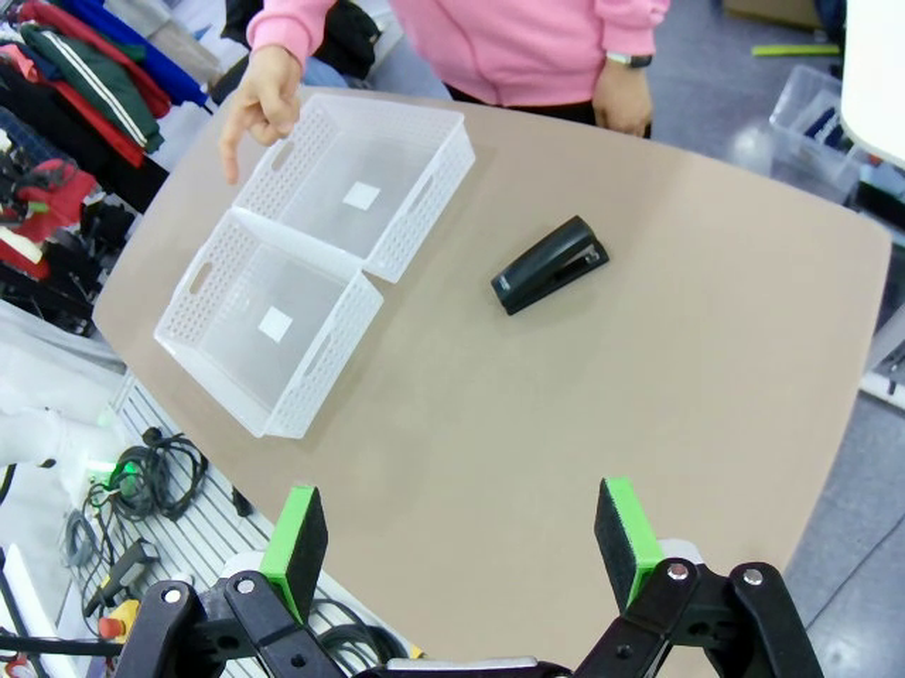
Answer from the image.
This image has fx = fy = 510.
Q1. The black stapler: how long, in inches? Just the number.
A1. 4

